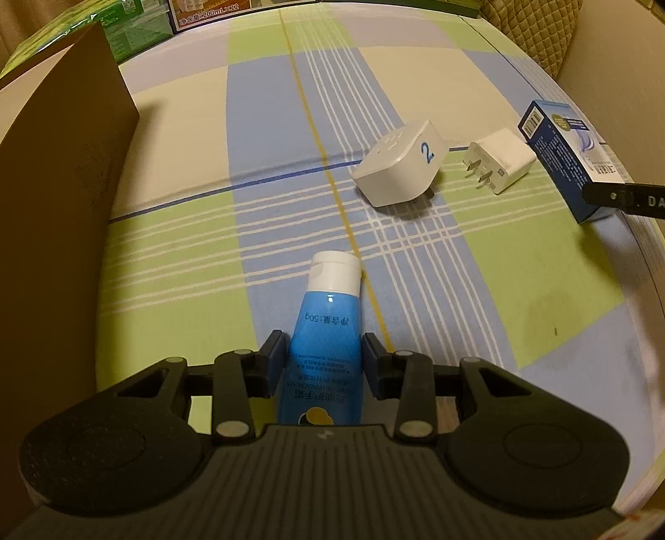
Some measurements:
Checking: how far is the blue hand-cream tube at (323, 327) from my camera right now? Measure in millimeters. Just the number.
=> 142
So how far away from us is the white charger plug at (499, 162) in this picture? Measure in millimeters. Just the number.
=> 199
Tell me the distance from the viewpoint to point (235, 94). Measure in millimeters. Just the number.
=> 250
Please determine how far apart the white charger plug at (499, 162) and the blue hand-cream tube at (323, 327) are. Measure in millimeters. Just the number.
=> 176
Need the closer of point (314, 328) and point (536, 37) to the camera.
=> point (314, 328)
